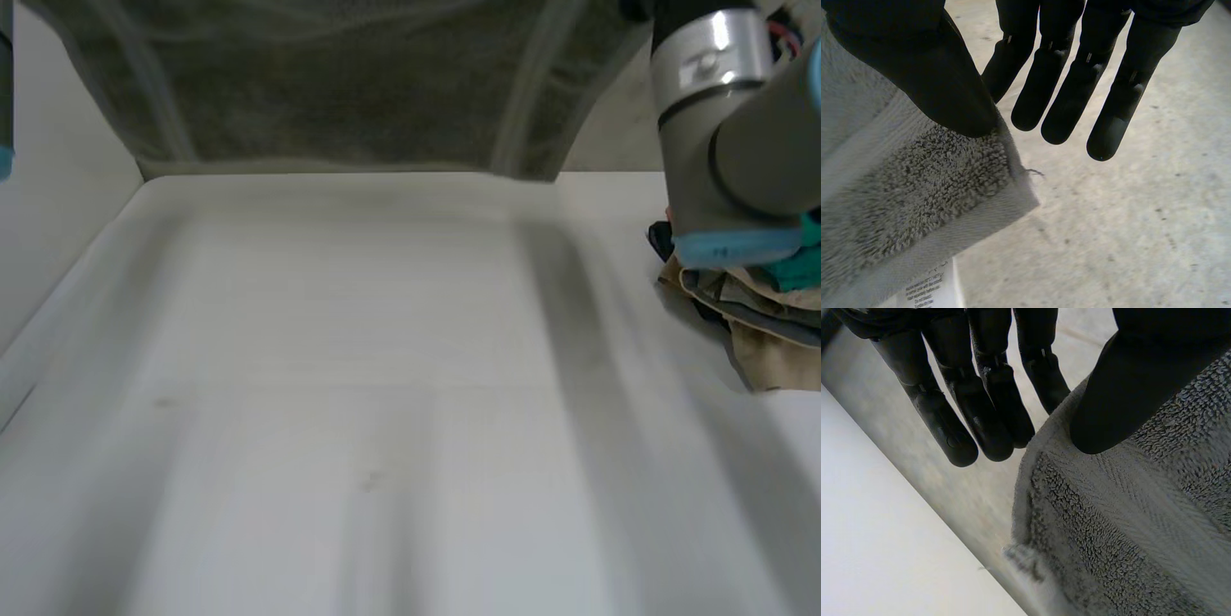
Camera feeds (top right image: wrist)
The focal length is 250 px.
the point at 955,13 camera distance = 70.3 centimeters
deeper of the point at 1187,33 and the point at 1105,184 = the point at 1187,33
further back: the point at 1221,19 or the point at 1058,182 = the point at 1221,19
